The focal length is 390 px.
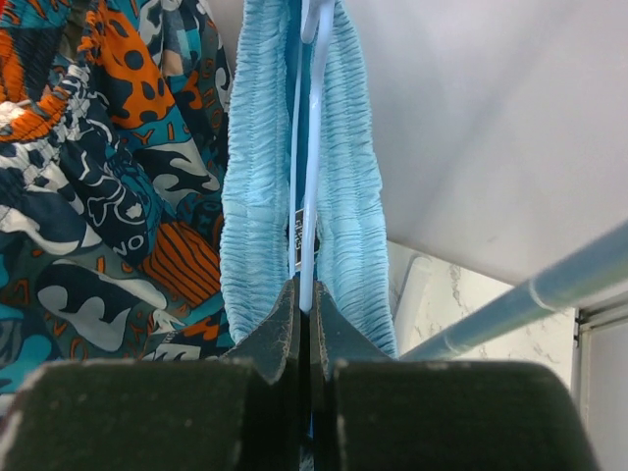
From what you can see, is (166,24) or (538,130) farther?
(538,130)

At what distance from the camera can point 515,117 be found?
367 mm

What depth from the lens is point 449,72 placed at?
35.1 cm

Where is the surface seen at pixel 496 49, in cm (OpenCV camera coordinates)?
(15.4, -15.7, 31.9)

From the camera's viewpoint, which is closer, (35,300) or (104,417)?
(104,417)

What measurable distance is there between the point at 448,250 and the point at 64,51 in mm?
547

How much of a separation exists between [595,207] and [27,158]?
521 mm

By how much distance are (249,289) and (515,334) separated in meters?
0.535

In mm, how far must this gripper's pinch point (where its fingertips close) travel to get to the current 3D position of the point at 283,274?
47

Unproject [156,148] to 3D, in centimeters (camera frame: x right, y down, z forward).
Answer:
(-12.2, -6.9, 29.9)

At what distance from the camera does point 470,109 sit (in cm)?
37.7

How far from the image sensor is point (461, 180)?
0.465 meters

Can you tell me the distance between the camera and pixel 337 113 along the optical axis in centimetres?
21.3

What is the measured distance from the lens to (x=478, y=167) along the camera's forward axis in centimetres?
43.7

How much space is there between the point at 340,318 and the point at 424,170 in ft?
1.328

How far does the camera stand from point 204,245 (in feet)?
1.302

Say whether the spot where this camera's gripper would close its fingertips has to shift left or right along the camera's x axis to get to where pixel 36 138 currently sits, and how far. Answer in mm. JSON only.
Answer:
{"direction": "left", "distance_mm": 137}

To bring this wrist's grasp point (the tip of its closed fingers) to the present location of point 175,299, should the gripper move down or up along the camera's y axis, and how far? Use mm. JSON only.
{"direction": "down", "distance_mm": 32}

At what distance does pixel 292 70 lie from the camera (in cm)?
20.3

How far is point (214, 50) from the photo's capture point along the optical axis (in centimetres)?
34.1

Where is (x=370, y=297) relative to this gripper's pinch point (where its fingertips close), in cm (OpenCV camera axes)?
(3.0, 0.9, 3.8)

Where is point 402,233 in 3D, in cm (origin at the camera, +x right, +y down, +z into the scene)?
(14.4, -0.6, 61.2)

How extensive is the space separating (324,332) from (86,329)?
23.5 cm

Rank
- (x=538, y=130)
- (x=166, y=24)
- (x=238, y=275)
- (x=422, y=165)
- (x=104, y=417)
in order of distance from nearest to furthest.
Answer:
1. (x=104, y=417)
2. (x=238, y=275)
3. (x=166, y=24)
4. (x=538, y=130)
5. (x=422, y=165)

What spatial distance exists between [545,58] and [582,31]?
0.095ft

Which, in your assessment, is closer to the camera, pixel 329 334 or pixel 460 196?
pixel 329 334

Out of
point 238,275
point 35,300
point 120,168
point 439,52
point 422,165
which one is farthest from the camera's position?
point 422,165
